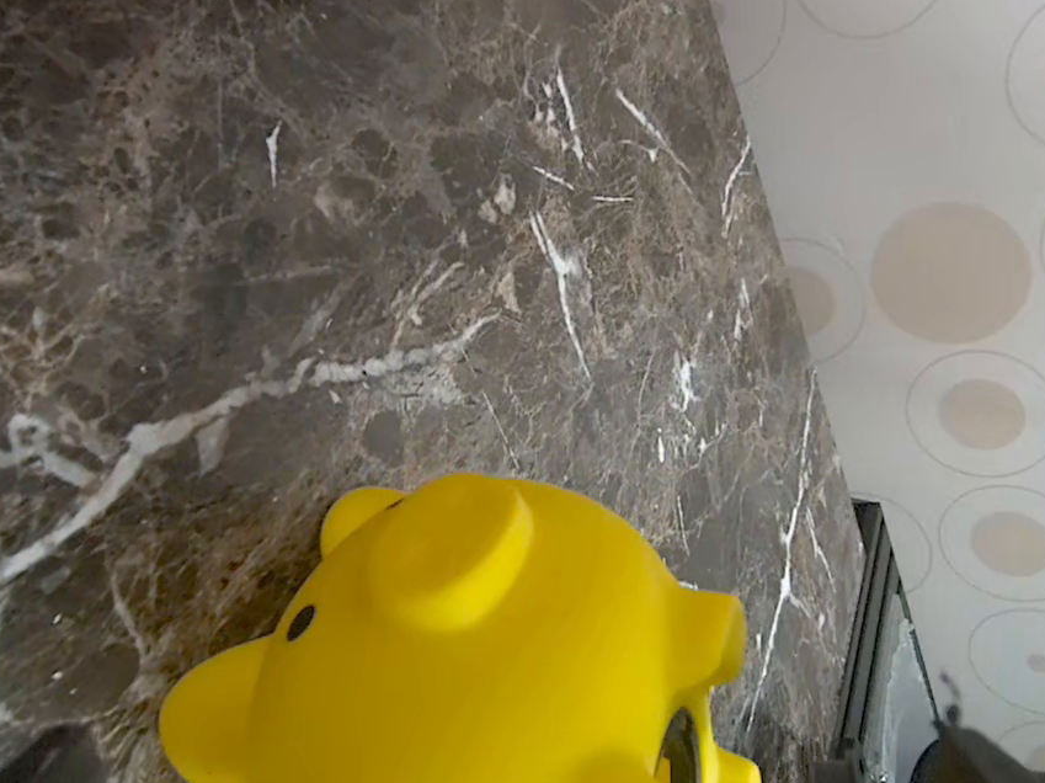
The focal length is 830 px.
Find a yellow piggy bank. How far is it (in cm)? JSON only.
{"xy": [485, 777], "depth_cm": 13.7}
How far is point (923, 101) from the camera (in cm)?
57.9
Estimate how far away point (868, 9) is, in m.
0.574
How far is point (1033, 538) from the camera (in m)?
0.661
